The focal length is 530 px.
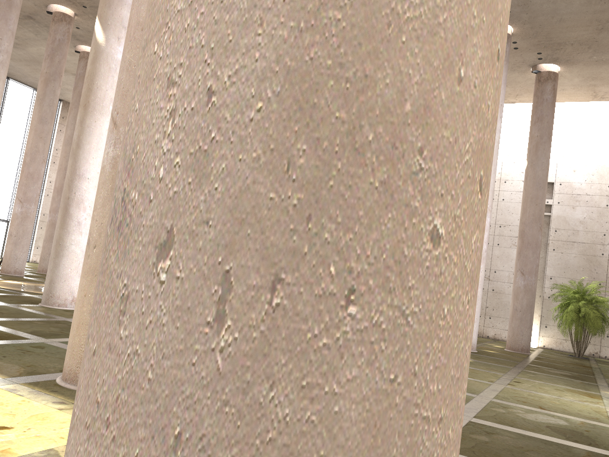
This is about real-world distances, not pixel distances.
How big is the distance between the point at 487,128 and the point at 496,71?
0.12 metres

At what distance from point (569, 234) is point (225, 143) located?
25.1 m

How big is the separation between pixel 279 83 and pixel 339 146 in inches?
5.4

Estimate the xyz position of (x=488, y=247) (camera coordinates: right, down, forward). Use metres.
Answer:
(8.55, 0.87, 24.50)

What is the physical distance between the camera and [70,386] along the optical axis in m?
5.29

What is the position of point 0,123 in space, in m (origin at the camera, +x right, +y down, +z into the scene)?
(-17.53, -6.05, 30.38)

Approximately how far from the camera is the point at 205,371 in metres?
0.78

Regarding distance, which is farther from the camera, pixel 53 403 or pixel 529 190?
pixel 529 190

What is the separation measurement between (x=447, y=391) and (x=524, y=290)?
19345 mm

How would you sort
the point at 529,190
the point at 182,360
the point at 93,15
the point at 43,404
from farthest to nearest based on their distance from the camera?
the point at 93,15 → the point at 529,190 → the point at 43,404 → the point at 182,360

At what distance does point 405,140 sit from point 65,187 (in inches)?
493

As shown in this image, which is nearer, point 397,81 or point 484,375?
point 397,81

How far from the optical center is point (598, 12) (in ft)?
51.4

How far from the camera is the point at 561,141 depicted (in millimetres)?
23793

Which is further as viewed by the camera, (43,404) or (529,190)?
(529,190)

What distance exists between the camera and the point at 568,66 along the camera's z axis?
1932cm

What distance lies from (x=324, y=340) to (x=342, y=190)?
0.74 ft

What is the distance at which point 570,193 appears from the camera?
23.3 meters

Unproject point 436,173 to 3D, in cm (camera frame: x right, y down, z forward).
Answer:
(22, -9, 87)

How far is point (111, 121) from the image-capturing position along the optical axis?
18.7 ft

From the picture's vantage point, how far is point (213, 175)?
32.4 inches

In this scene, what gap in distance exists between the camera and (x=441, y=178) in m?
0.88

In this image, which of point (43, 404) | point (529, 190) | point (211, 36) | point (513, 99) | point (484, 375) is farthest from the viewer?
point (513, 99)
